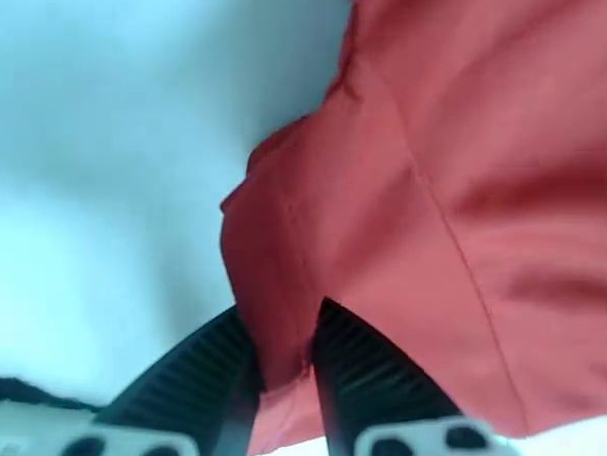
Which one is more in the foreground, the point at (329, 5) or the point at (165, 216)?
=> The point at (329, 5).
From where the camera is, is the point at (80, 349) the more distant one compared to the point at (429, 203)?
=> Yes.
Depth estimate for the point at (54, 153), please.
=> ~14.0 cm.
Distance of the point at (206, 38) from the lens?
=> ~12.7 cm.
